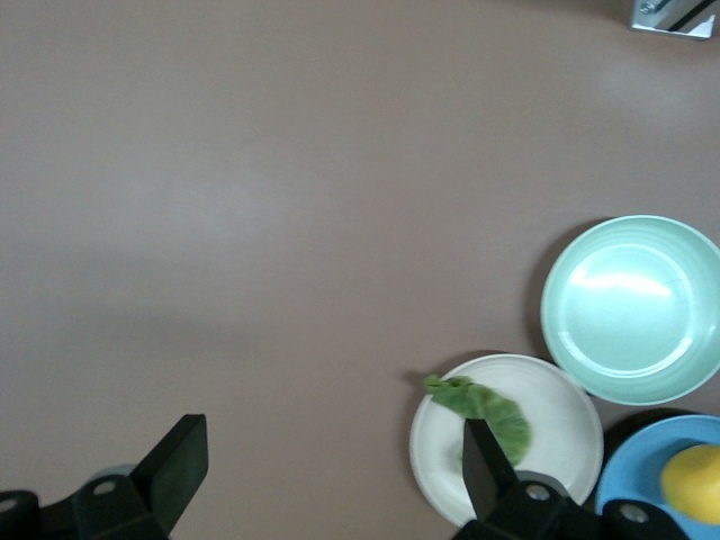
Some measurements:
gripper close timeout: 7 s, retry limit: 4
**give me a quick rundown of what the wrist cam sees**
Three dishes sit on a plain greyish-beige surface at the lower right: an empty mint green one, a white one with a leafy green piece, and a blue one with a yellow lemon. Two black gripper fingers show along the bottom edge, and a bit of a metallic object is at the top right corner.

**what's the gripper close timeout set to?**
The gripper close timeout is set to 7 s.

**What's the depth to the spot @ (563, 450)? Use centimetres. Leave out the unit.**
46.8

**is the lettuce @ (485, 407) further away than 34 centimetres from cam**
yes

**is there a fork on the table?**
No, no fork visible.

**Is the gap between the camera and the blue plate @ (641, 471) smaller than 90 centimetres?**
yes

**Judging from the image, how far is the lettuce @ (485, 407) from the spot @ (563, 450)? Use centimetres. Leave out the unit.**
10.3

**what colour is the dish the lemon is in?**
Blue.

